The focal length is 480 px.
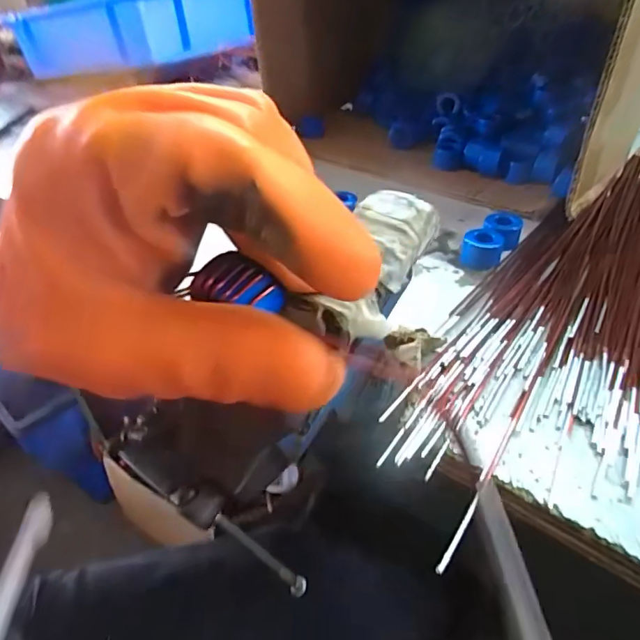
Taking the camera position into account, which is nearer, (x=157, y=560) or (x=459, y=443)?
(x=459, y=443)

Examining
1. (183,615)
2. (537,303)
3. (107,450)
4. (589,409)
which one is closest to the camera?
(589,409)

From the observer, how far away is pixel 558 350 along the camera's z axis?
267 millimetres

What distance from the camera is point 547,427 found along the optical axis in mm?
229

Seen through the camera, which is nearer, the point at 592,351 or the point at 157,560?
the point at 592,351

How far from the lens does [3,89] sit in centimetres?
80.7

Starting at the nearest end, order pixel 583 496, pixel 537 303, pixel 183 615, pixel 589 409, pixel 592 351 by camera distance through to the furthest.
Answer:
pixel 583 496, pixel 589 409, pixel 592 351, pixel 537 303, pixel 183 615

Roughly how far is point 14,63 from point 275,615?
918 mm

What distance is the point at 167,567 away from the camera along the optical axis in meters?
0.439

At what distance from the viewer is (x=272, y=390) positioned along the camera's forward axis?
137mm

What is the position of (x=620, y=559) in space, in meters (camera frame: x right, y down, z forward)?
(0.115, 0.091, 0.184)

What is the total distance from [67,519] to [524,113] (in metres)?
1.015

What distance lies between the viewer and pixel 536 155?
43.5 cm

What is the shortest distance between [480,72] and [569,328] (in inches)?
19.56

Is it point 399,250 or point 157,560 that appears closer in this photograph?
point 399,250

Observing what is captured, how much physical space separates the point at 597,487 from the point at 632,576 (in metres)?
0.034

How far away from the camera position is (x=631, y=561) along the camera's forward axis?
18.2cm

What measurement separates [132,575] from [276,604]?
0.135 meters

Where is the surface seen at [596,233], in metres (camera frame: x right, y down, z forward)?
(0.208, -0.065, 0.363)

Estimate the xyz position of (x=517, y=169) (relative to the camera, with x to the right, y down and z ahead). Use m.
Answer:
(0.177, -0.135, 0.432)

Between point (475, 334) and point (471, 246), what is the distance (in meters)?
0.090

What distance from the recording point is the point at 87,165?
126 mm

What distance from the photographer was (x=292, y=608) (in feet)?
1.514
